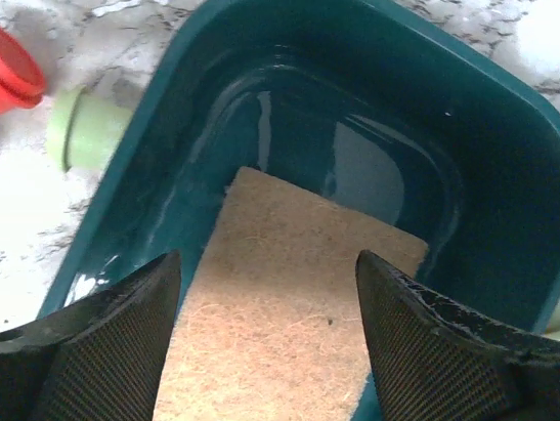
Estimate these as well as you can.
* **nearer to lens (the storage basket seen at (518, 152) / the surface at (160, 419)):** the storage basket seen at (518, 152)
* **depth reading for the surface at (440, 55):** 141 mm
* **the surface at (252, 16) camera distance:** 149 mm
* **the brown mat seen at (272, 305) camera range:** 194 mm
* **straight-line distance the brown mat seen at (272, 305) to the storage basket seen at (518, 152):** 127 mm
